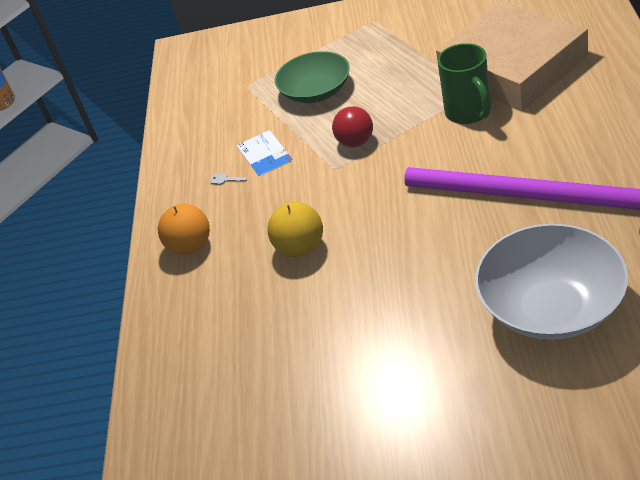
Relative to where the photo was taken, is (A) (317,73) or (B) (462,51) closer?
(B) (462,51)

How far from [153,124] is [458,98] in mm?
478

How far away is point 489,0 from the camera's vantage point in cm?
152.8

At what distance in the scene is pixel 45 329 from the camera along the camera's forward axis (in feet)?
7.665

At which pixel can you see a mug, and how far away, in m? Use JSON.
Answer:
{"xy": [464, 85], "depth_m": 1.275}

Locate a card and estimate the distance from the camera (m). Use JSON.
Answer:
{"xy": [264, 153], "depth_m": 1.363}

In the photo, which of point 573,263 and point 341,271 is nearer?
point 573,263

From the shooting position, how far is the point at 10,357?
2292mm

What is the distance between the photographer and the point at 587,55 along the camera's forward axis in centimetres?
136.9

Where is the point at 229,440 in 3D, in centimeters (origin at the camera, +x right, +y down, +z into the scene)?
(-9.7, 21.5, 102.5)

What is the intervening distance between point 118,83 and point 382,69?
1788 millimetres

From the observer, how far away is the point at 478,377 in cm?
101.9

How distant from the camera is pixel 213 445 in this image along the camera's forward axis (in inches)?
40.34

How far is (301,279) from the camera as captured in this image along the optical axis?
1173mm

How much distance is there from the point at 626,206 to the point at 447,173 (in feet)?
0.730

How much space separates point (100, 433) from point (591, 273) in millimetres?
1329

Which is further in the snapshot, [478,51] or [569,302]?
[478,51]

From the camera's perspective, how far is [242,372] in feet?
3.570

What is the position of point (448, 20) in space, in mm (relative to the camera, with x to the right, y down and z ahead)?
(203, -347, 1511)
